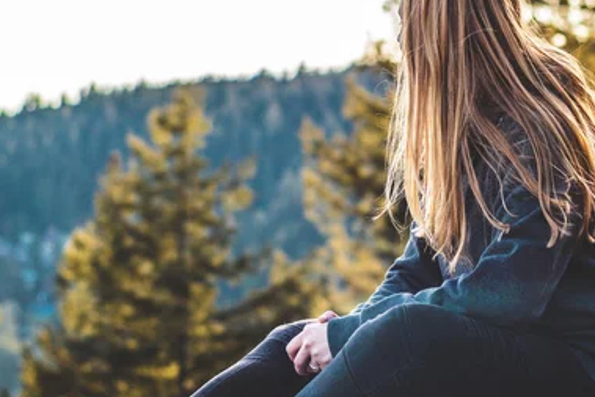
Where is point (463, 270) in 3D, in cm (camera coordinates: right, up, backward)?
(40, -17, -257)

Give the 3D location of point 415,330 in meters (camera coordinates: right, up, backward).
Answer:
(0.26, -0.29, -2.41)

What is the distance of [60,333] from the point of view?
72.8 feet

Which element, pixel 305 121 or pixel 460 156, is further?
pixel 305 121

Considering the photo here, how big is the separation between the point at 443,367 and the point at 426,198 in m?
0.44

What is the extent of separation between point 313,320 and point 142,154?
15936 mm

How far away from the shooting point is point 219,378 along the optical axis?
2.76 m

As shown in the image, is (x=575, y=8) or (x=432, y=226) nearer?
(x=432, y=226)

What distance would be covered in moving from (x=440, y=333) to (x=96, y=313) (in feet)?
58.0

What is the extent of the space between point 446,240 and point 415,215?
177mm

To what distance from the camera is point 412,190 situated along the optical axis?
8.97 ft

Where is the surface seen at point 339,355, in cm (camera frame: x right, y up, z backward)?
(10, -36, -250)

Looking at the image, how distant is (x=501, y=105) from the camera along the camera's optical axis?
251 cm

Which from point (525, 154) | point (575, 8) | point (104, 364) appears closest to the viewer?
point (525, 154)

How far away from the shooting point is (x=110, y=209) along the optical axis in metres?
18.5

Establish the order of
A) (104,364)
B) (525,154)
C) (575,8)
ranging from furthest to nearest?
(104,364)
(575,8)
(525,154)

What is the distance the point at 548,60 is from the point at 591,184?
35 cm

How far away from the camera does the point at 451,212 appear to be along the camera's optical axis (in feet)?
8.29

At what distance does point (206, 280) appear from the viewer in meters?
17.9

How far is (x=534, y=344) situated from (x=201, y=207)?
1572cm

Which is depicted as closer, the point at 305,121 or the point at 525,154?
the point at 525,154

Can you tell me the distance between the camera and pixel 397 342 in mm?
2419

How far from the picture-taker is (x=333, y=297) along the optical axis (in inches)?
852
